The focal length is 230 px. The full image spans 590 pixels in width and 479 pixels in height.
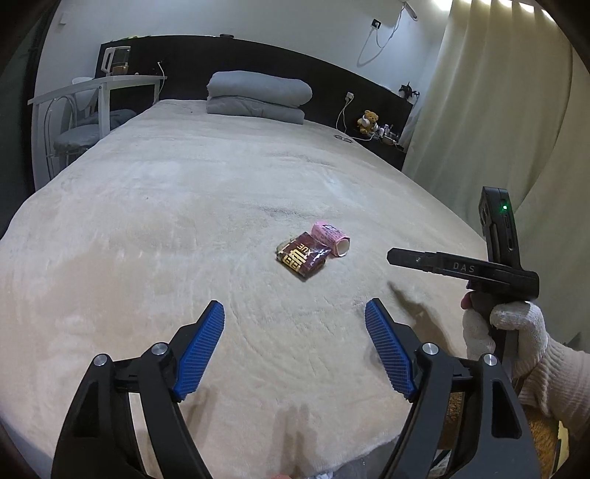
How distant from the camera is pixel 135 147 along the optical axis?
464 millimetres

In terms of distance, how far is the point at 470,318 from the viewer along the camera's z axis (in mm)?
188

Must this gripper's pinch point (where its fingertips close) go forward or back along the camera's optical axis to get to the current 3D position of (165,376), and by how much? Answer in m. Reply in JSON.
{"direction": "back", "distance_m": 0.070}

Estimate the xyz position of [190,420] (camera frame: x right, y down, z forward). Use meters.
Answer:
(-0.086, 0.141, 0.129)

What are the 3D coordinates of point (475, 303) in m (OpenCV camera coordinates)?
(0.193, 0.062, 0.183)

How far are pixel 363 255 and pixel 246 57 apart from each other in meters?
1.807

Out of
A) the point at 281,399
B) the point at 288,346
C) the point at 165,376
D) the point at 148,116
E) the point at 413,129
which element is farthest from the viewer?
the point at 413,129

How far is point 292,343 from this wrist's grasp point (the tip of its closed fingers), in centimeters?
11.1

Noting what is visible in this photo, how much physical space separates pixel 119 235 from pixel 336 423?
13.13 inches

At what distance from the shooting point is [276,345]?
21.3cm

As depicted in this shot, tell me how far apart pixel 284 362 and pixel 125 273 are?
0.654ft

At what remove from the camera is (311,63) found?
143.9cm

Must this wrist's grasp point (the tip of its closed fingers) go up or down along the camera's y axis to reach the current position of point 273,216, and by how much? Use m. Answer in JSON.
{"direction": "up", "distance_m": 0.083}

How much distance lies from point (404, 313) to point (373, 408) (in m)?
0.152

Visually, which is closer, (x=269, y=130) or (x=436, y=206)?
(x=436, y=206)

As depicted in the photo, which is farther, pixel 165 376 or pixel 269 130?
pixel 269 130

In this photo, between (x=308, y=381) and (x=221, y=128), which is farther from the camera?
(x=221, y=128)

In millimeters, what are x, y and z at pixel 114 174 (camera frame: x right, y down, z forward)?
(-362, -143, 331)

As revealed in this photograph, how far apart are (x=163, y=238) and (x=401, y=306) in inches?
13.41

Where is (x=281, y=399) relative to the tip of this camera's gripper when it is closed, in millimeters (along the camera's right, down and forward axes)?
(-13, 104, 41)

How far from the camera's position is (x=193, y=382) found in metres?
0.071

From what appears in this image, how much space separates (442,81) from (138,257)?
2398 mm

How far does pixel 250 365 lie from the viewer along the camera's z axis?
0.189 m

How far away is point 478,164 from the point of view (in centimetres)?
114.7

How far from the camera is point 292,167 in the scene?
22.38 inches

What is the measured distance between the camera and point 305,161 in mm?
628

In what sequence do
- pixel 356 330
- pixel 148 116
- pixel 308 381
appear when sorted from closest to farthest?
pixel 308 381
pixel 356 330
pixel 148 116
